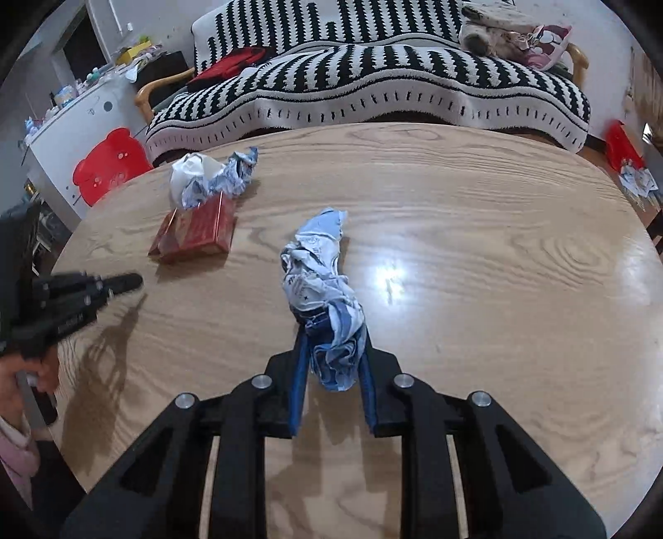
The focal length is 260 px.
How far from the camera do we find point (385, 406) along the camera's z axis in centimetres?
6.9

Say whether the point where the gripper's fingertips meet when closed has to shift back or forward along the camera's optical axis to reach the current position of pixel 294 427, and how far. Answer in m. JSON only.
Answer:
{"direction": "back", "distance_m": 0.065}

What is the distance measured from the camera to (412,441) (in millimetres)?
51

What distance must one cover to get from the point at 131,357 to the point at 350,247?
0.22 m

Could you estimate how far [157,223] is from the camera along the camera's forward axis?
27.7cm

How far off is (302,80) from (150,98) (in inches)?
31.85

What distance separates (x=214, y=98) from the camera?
62.7 cm

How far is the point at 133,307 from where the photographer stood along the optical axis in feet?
0.67

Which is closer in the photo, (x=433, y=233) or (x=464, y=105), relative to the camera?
(x=433, y=233)

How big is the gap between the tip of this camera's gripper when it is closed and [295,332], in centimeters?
4.0

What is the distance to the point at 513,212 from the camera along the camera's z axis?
0.18m

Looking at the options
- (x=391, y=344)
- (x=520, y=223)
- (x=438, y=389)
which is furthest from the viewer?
(x=520, y=223)

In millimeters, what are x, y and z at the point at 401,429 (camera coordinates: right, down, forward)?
(20, 47, 63)

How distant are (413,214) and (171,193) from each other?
254 millimetres

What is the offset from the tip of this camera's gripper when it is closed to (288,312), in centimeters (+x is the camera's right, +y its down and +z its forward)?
(-3.1, -0.9, 4.1)

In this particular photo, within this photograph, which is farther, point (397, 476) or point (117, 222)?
point (117, 222)

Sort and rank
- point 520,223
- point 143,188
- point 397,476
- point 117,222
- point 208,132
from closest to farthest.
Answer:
1. point 397,476
2. point 520,223
3. point 117,222
4. point 143,188
5. point 208,132

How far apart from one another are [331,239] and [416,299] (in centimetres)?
6.6

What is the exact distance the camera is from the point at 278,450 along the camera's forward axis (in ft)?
0.39

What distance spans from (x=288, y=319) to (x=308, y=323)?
65mm

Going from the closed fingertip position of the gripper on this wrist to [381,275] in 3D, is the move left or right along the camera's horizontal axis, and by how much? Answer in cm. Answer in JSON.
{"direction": "right", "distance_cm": 3.3}

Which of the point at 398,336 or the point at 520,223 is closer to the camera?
the point at 398,336

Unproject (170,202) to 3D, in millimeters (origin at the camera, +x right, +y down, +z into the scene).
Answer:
(-232, -100, 299)

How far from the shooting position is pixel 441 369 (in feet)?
0.43

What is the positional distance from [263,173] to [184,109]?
2.489ft

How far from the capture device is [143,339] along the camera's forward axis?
0.18 m

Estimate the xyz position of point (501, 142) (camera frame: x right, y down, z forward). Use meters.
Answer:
(0.216, -0.166, 0.241)
